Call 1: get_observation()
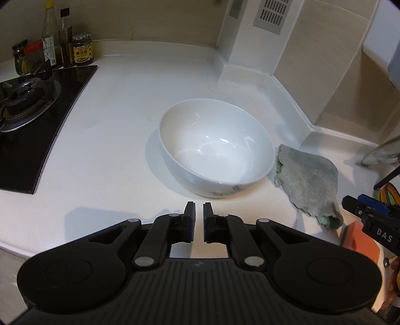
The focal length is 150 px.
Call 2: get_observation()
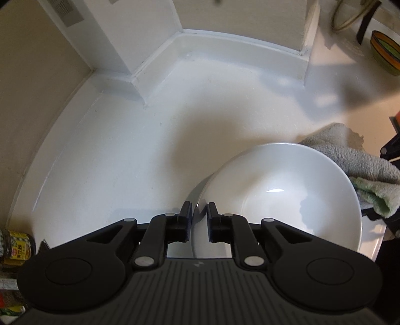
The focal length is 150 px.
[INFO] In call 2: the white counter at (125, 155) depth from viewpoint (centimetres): 24.4
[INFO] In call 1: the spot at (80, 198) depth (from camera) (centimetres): 17.3
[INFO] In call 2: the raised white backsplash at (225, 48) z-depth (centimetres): 25.9
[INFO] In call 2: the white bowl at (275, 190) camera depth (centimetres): 17.2
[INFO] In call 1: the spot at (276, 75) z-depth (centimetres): 43.7
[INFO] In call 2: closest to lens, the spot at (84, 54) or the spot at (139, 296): spot at (139, 296)
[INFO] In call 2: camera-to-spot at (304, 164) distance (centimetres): 15.3
